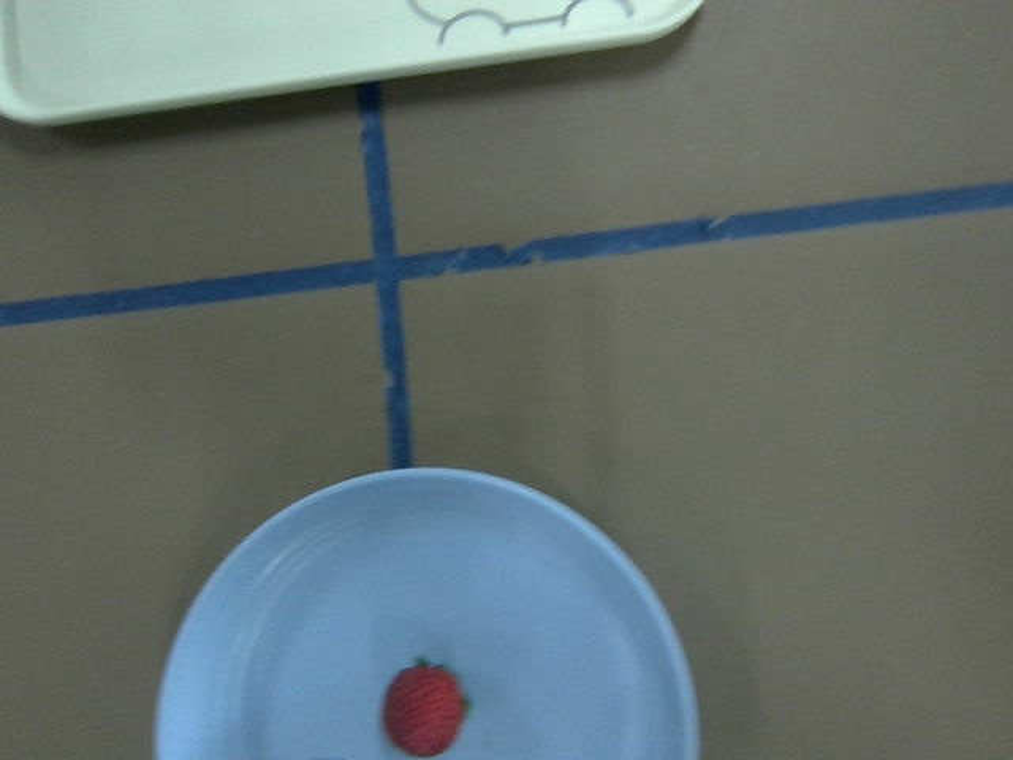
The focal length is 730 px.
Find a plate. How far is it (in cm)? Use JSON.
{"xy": [455, 569], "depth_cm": 29.1}
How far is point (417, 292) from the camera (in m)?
0.299
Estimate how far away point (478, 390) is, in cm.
29.6
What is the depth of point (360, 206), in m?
0.301
